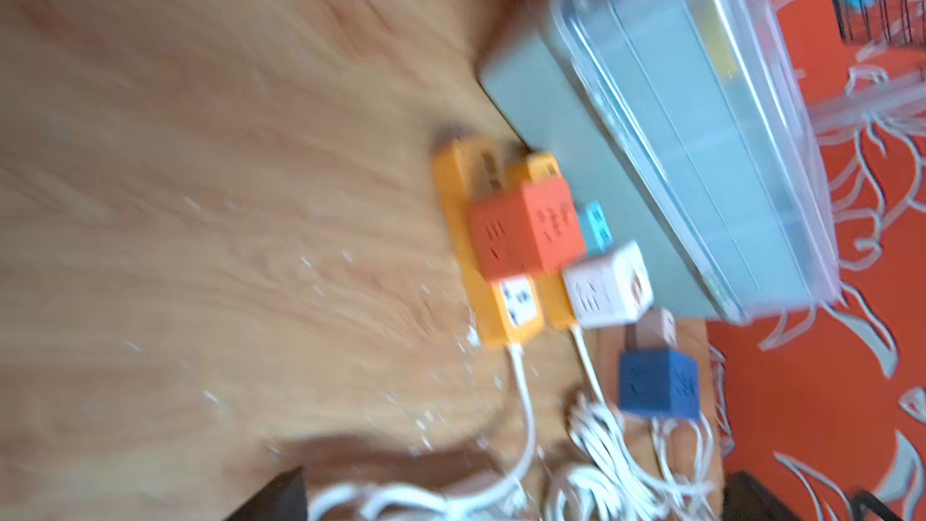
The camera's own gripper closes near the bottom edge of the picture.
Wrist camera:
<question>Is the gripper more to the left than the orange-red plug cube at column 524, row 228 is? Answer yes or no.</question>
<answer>yes</answer>
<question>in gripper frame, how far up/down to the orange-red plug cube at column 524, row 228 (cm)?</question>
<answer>You'd move 3.1 centimeters down.</answer>
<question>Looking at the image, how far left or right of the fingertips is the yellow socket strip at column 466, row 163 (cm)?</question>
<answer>Estimate: 3.3 centimeters left.</answer>
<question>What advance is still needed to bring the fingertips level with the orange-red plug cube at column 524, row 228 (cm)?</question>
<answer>Around 20.8 centimeters forward.</answer>
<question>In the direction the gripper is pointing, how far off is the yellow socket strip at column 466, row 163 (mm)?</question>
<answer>263 millimeters forward.</answer>
